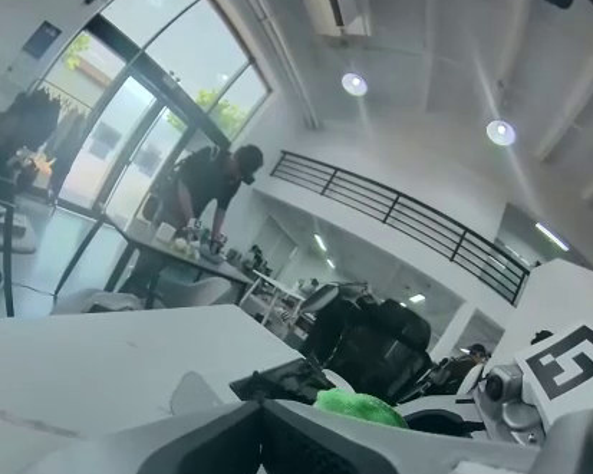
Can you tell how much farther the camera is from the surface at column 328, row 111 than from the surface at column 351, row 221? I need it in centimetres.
107.9cm
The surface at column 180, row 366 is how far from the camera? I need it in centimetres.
24.1cm
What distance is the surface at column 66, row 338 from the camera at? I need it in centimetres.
14.5cm
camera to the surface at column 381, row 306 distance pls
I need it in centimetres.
113.7cm
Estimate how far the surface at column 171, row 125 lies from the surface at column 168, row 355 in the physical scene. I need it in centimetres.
433.6cm
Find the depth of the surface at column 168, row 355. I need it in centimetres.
24.7cm
